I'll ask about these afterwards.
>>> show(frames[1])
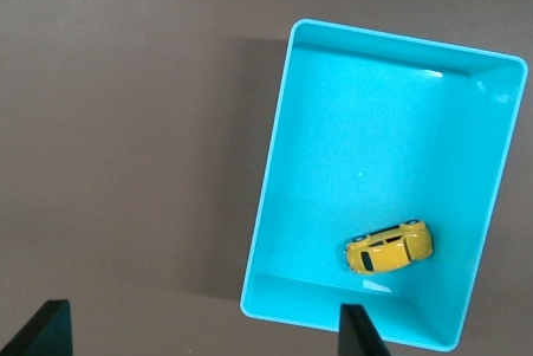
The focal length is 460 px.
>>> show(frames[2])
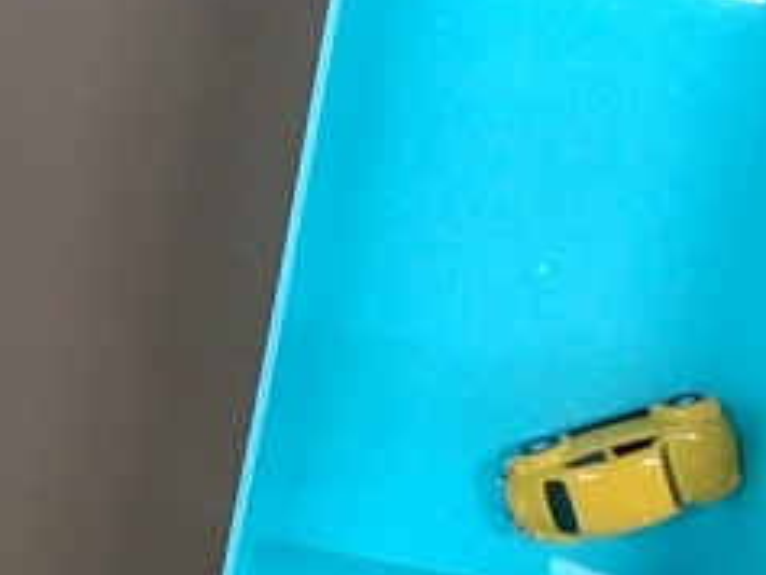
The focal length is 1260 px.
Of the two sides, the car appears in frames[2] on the right.
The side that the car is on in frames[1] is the right.
